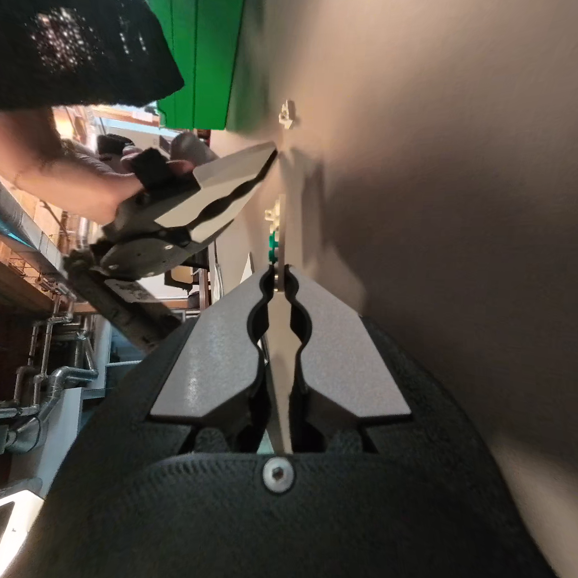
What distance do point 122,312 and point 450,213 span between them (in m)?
0.21

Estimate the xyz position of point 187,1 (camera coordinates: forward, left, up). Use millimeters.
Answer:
(291, 110, 312)

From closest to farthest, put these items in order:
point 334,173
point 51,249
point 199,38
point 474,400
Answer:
point 474,400 < point 334,173 < point 199,38 < point 51,249

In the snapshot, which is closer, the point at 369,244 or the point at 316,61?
the point at 369,244

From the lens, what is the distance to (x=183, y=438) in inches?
2.30

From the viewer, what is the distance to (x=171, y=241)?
21.2 centimetres

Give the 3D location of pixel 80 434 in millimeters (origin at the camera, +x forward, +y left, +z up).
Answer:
(58, 47, -33)

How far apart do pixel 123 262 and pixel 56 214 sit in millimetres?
6394

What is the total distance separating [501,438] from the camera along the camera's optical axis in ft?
0.22

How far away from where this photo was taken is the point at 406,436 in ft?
0.20

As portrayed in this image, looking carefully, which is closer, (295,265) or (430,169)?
(430,169)

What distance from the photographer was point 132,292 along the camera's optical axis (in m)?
0.21

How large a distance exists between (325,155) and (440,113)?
72mm

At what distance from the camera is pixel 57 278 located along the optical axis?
13.479 ft

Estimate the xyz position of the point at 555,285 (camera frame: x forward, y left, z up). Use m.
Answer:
(0.057, -0.056, 0.001)

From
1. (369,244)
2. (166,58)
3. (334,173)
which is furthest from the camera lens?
(166,58)

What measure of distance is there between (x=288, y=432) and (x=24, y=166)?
10.10 inches

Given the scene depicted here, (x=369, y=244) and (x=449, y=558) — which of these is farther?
(x=369, y=244)

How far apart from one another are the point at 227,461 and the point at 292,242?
152 mm

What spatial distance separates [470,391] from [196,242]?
0.22 m

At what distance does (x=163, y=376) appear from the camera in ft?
0.24

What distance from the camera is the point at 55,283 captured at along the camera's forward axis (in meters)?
3.94

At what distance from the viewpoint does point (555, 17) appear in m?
0.06
